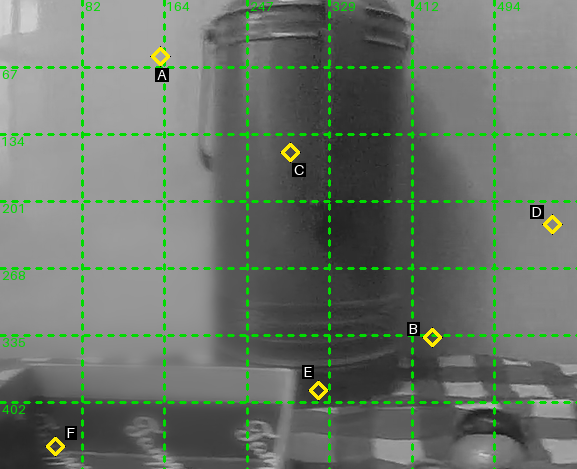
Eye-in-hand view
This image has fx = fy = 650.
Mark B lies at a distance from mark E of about 19cm.
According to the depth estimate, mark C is 43cm from the camera.
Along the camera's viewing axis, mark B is 60cm out.
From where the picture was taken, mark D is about 58cm away.
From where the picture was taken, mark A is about 60cm away.
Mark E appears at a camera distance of 45cm.
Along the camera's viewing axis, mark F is 38cm out.
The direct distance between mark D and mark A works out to 40cm.
